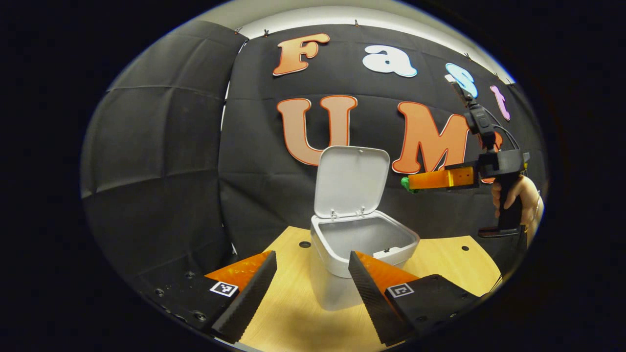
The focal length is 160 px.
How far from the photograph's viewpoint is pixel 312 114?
0.598 metres

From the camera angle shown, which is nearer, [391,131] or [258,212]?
[391,131]

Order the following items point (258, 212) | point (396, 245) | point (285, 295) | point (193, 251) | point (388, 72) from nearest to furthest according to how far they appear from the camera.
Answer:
point (396, 245)
point (285, 295)
point (388, 72)
point (193, 251)
point (258, 212)

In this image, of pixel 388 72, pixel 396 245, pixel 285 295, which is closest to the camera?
pixel 396 245

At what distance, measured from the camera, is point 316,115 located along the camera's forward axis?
594 mm

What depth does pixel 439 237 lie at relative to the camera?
25.17 inches

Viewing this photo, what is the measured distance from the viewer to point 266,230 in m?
0.859

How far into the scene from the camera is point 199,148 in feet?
1.829

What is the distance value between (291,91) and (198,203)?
0.726 meters

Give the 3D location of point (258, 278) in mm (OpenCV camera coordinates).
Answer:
(-40, 82, 88)

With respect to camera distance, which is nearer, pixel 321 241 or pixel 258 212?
pixel 321 241

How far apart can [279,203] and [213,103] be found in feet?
2.218

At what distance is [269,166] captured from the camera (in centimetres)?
72.2

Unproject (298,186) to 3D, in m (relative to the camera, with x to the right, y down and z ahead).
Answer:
(-0.068, 0.036, 0.744)

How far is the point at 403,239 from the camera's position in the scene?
0.325 m

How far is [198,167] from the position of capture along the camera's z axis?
568 millimetres

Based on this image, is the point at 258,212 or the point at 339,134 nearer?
the point at 339,134

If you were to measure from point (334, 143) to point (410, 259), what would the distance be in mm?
684

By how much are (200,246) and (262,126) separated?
0.739m

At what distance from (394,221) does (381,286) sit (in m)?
0.363

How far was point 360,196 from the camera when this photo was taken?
43.5 centimetres

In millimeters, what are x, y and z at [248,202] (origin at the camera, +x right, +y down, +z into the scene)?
(-351, 141, 793)

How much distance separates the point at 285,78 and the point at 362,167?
0.613 m
